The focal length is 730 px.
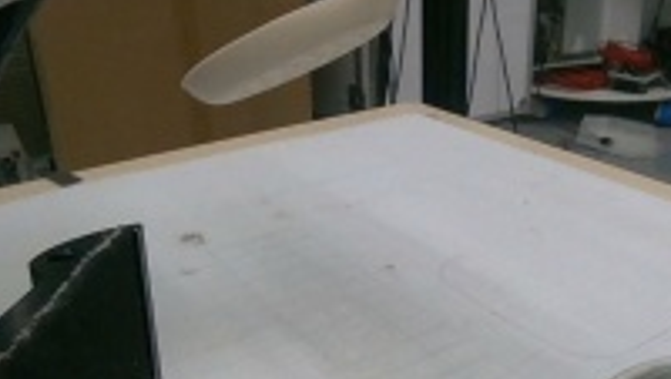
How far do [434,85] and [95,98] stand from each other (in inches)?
38.53

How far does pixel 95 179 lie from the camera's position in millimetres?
682

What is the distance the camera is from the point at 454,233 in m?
0.532

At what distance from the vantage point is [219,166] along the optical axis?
0.705m

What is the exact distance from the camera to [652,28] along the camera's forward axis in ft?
11.451

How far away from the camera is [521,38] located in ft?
8.846

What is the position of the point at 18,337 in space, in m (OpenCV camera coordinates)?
(-0.028, 0.013, 0.067)

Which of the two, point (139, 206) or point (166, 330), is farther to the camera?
point (139, 206)

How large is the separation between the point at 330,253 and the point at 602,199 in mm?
229

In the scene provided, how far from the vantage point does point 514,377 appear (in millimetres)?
365

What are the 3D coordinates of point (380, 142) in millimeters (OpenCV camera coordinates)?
(48, -47, 746)

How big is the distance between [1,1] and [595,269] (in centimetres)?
37.0

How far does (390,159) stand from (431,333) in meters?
0.305

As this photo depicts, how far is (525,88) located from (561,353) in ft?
8.134

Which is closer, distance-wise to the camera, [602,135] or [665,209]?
[665,209]

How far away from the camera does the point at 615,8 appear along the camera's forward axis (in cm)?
318.4

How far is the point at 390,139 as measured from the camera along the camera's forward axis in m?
0.752

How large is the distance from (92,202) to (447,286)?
1.077ft

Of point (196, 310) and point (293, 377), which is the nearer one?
point (293, 377)

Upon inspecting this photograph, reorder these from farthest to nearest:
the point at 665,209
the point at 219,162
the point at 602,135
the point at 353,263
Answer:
1. the point at 602,135
2. the point at 219,162
3. the point at 665,209
4. the point at 353,263

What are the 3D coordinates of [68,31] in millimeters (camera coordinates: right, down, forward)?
(-697, -413, 1997)

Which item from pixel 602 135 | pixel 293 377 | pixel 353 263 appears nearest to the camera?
pixel 293 377

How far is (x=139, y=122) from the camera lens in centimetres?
212.1
